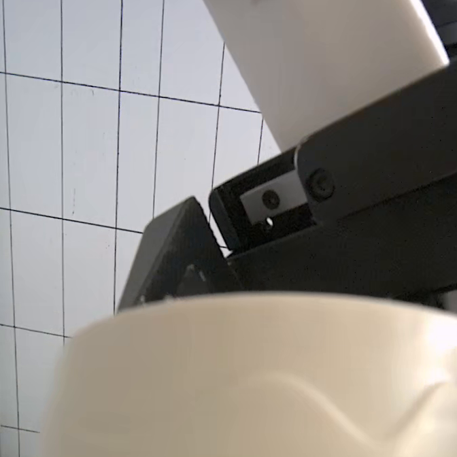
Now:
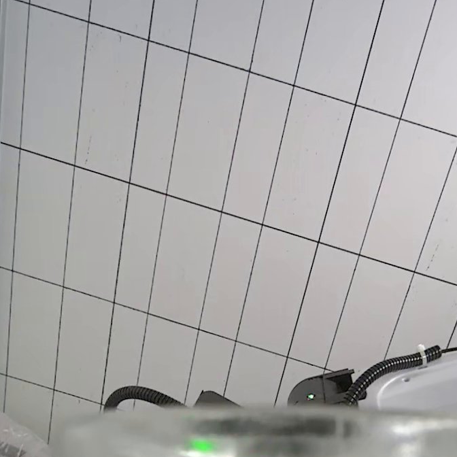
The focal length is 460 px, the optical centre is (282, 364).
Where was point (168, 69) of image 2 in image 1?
[141, 115]
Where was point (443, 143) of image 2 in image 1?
hidden
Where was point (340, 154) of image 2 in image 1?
hidden
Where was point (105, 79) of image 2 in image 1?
[82, 133]
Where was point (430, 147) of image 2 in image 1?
hidden
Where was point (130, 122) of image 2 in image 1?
[110, 169]
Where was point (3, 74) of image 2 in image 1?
out of view
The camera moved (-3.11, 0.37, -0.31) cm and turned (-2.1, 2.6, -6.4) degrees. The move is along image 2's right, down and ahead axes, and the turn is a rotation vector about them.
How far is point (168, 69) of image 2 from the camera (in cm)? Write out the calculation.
Same point in image 1: (141, 115)
Lens distortion: small, but non-square pixels can throw off triangulation
Depth by eye ≈ 59.2 cm
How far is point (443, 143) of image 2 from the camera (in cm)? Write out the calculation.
Same point in image 1: hidden, so can't triangulate
Depth by eye ≈ 58.5 cm
